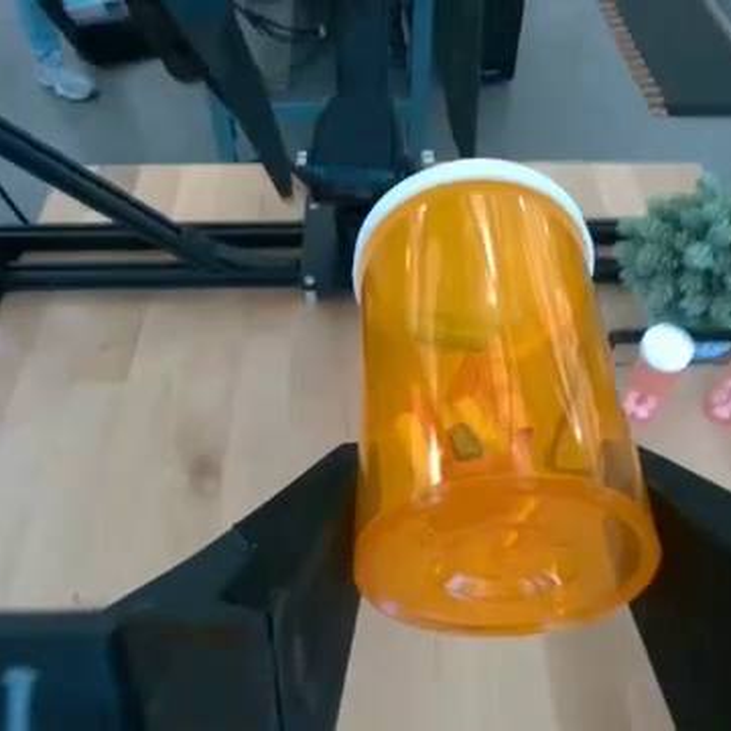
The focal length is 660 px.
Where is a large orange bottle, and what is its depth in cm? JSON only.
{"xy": [494, 415], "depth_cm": 8.6}
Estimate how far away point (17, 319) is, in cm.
60.7
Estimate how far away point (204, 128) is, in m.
2.044
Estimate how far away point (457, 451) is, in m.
0.083
